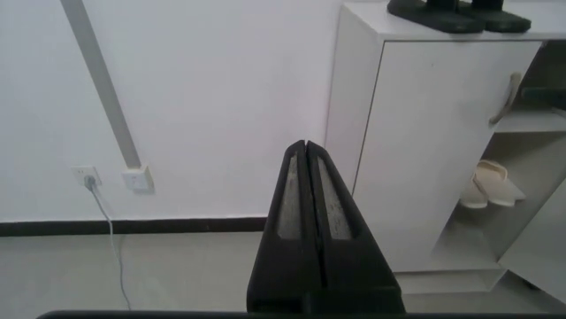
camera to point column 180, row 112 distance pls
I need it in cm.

64.5

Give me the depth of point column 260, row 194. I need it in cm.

79.9

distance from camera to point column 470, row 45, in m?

0.362

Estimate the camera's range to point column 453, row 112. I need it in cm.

42.0

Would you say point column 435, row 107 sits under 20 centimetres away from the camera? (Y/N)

N.

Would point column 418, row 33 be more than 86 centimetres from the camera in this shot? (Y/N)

N.

